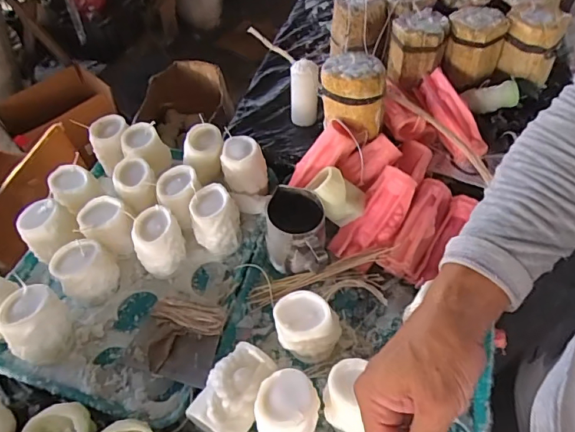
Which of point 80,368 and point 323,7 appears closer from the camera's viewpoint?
point 80,368

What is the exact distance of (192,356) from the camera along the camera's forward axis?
1.946 feet

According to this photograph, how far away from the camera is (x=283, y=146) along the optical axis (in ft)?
2.55

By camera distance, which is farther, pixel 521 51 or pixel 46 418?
pixel 521 51

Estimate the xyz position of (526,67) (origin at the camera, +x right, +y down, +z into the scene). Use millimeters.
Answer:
(399, -248, 759)

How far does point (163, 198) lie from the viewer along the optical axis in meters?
0.65

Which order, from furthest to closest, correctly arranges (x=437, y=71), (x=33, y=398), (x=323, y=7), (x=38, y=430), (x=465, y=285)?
(x=323, y=7)
(x=437, y=71)
(x=33, y=398)
(x=38, y=430)
(x=465, y=285)

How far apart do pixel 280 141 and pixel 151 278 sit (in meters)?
0.31

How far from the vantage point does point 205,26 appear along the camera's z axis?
2281mm

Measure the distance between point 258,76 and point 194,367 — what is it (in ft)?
1.87

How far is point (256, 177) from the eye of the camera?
714mm

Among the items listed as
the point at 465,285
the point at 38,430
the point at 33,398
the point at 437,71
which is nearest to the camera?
the point at 465,285

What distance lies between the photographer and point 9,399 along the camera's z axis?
1.937 feet

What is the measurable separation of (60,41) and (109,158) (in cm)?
135.2

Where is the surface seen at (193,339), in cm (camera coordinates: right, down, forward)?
(-12.6, 16.4, 60.8)

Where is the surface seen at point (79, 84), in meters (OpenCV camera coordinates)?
(-0.755, -0.478, 1.612)

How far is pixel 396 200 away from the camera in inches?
25.79

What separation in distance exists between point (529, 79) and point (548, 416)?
0.57 meters

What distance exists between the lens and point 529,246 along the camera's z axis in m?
0.35

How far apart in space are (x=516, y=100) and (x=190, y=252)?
578mm

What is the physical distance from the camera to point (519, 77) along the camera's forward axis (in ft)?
2.52

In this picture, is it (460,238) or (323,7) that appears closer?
(460,238)

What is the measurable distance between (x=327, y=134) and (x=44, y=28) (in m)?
1.59
